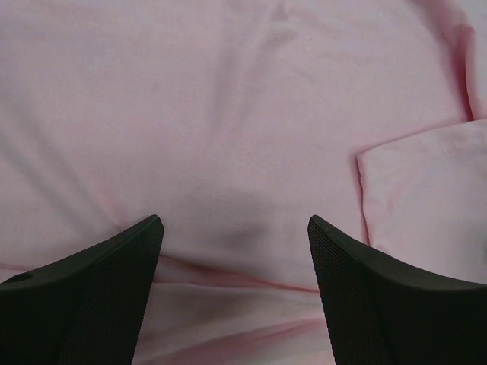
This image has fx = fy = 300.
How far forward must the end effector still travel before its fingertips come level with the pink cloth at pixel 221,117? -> ~5.8 centimetres.
